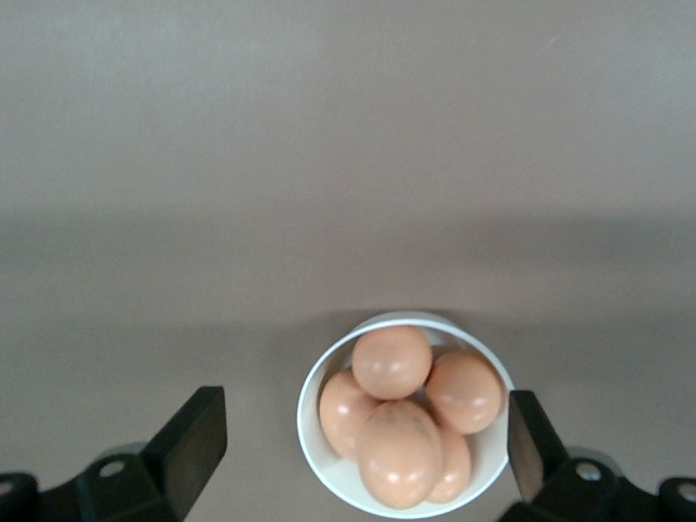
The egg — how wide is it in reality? about 4.2 cm
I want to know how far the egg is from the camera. about 24.3 cm
